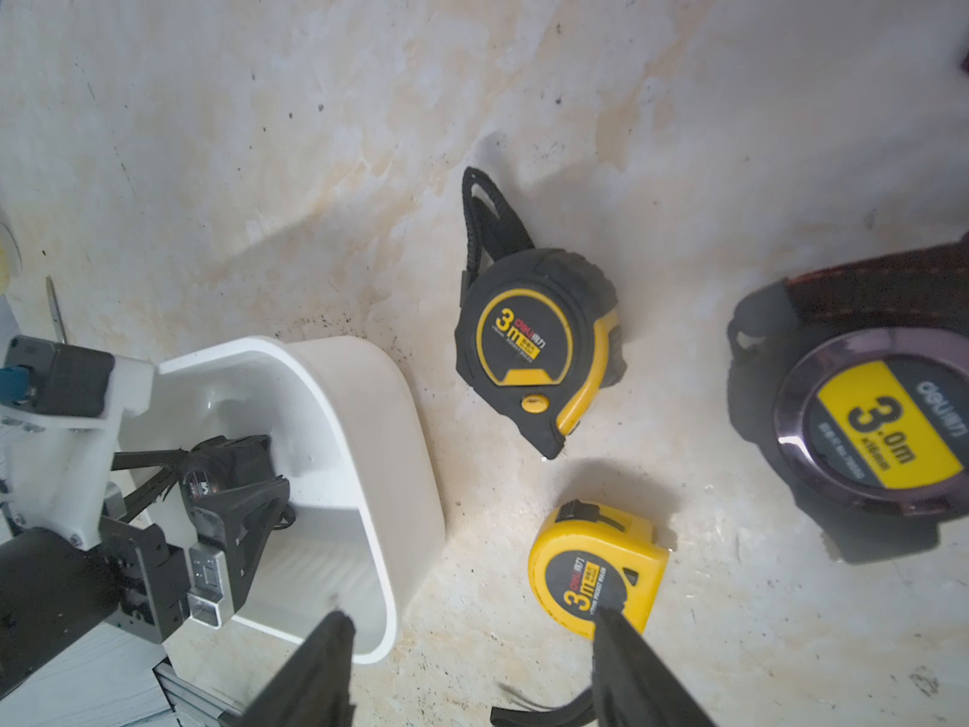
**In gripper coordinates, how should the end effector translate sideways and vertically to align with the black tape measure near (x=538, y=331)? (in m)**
Shift 0.021 m to the right and 0.038 m up.

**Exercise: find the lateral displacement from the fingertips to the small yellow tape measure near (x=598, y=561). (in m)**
About 0.051 m to the right, I think.

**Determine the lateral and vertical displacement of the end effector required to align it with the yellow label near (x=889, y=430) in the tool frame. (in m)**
The alignment correction needed for the yellow label near (x=889, y=430) in the gripper's frame is 0.107 m to the right and 0.031 m up.

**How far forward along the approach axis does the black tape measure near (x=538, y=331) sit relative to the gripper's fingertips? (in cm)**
Looks like 7.8 cm.

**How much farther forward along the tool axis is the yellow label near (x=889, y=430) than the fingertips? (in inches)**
The yellow label near (x=889, y=430) is 1.1 in ahead.

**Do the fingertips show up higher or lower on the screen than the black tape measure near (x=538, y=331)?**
In the picture, the fingertips appear lower than the black tape measure near (x=538, y=331).

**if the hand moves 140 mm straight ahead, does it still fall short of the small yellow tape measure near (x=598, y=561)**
nope

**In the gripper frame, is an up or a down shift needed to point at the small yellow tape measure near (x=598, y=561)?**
Move the gripper down.

